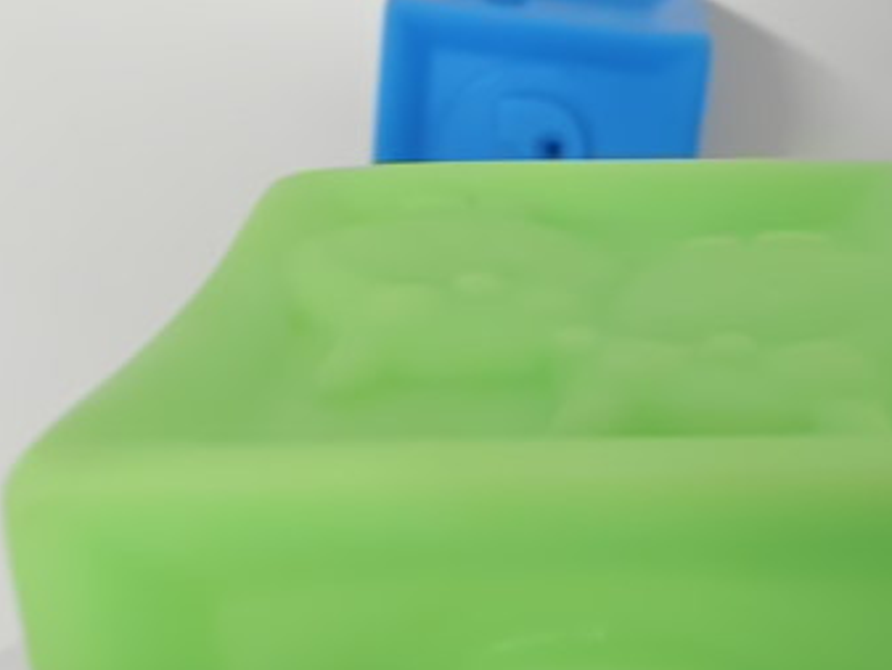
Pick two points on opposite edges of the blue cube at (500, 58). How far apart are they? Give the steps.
Physical size ≈ 5.4 cm
Edge pixels: (382, 58), (710, 58)
Apparent size = 710 - 382 = 328 px
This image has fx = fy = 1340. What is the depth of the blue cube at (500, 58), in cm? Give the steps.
Depth = focal length · physical size / apparent size = 1340 · 5.4 / 328 = 22.1 cm
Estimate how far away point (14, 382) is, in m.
0.290
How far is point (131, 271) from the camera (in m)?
0.283
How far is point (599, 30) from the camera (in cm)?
21.9
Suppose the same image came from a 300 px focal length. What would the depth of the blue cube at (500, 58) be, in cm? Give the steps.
Depth = focal length · physical size / apparent size = 300 · 5.4 / 328 = 4.9 cm
